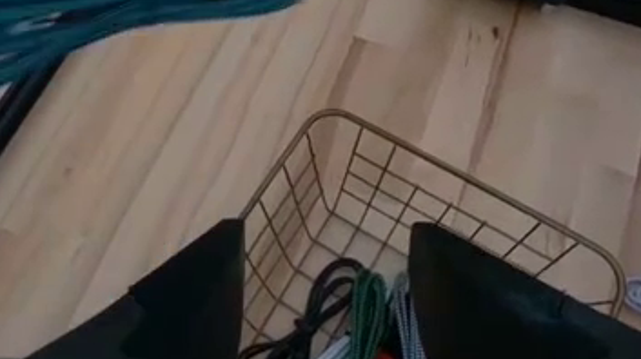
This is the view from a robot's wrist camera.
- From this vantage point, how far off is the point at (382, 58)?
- 564 mm
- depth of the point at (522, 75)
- 565 mm
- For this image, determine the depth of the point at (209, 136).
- 522 mm
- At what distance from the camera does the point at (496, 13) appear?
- 592 mm
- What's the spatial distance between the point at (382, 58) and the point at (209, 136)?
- 181 mm
